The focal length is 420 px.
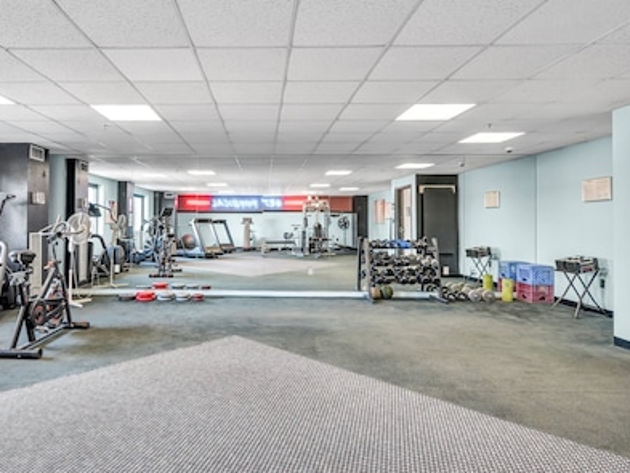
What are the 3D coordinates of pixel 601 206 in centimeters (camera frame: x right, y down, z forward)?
(380, -45, 639)

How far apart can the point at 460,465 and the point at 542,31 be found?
258cm

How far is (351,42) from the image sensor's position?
2.81 metres

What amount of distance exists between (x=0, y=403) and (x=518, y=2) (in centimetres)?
400

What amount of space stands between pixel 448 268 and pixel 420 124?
5.61 meters

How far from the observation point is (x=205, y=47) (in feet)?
9.02

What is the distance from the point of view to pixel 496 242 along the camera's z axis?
29.4ft

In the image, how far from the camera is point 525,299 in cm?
739

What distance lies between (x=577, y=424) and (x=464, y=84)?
8.69ft

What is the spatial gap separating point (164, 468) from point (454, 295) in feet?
19.4

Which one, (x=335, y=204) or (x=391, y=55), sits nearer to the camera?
(x=391, y=55)

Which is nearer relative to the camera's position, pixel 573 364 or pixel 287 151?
pixel 573 364

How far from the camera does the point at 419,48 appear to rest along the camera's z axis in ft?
9.81

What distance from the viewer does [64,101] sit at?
12.5 feet

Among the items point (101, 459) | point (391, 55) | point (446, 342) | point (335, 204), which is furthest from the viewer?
point (335, 204)

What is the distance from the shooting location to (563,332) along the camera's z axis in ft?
17.5

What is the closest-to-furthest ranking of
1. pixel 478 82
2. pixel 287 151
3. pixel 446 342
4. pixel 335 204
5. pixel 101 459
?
pixel 101 459 → pixel 478 82 → pixel 446 342 → pixel 287 151 → pixel 335 204

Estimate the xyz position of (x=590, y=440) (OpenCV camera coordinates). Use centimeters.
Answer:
(151, 114, 271)

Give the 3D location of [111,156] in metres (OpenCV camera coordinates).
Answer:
(-3.80, -1.49, 7.19)

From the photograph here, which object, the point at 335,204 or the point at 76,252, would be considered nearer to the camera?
the point at 76,252

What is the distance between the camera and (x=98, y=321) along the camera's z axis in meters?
4.85

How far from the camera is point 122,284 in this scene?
7971mm

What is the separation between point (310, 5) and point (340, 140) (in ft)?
13.3
